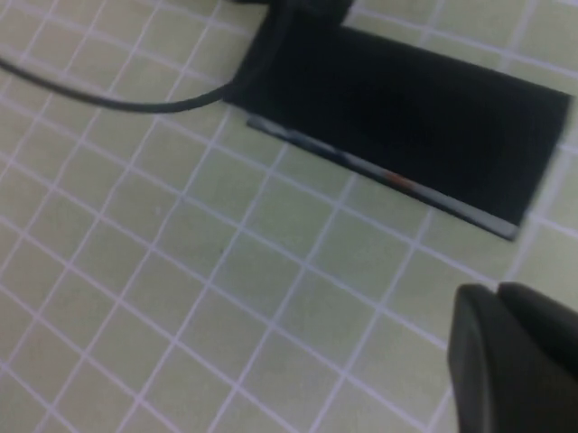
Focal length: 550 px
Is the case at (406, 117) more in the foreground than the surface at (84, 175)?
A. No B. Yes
B
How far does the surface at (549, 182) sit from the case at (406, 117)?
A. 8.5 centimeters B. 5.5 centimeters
A
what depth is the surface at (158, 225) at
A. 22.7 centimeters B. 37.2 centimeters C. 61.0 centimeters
B
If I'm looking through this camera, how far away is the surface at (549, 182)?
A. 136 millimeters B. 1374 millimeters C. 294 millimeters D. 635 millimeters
C
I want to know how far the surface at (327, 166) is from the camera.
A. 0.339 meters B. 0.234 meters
A
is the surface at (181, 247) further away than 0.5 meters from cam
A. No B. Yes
A
